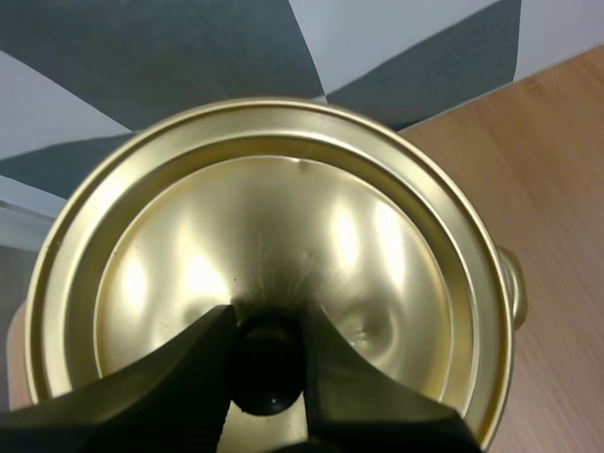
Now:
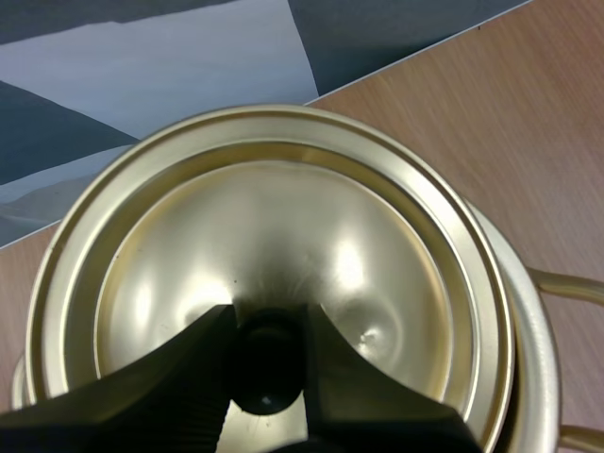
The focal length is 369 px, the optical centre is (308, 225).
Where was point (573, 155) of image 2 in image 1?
[513, 191]
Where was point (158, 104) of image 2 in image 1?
hidden
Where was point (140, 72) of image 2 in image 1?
hidden
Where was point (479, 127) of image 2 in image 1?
[451, 173]
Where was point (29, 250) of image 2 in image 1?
hidden
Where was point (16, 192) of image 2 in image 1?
hidden
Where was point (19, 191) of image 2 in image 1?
hidden
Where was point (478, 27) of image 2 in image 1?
[450, 110]
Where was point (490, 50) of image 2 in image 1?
[457, 124]
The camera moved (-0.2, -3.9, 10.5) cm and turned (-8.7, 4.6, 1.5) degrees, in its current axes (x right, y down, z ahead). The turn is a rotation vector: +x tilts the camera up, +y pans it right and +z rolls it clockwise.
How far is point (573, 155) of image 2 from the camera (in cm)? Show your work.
Same point in image 1: (513, 191)
Lens distortion: small
With the camera's turn undone = (513, 191) rotated by (8.7, -4.6, -1.5) degrees = (479, 131)
Parallax in x = 479 − 573 = -94 px
Pixels from centre = 479 − 308 = 171 px
Depth = (focal length × move right − pixels from centre × move ahead) ÷ parallax = (369 × (-0.2) − 171 × 10.5) ÷ (-94) = (-73.8 − 1795.5) ÷ (-94) = -1869.3 ÷ (-94) = 19.9 cm
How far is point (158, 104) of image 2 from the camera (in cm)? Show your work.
Same point in image 1: hidden, so can't triangulate
Estimated depth ≈ 22.3 cm
